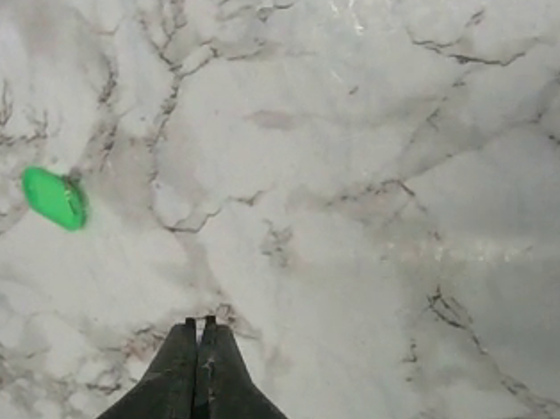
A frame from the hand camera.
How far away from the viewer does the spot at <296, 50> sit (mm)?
211 millimetres
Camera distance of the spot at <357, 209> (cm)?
21.1 centimetres
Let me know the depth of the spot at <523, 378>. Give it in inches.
7.5 inches
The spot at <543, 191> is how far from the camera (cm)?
17.5 centimetres
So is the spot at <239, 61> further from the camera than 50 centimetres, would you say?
no
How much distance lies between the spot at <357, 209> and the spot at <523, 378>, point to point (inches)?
2.6 inches
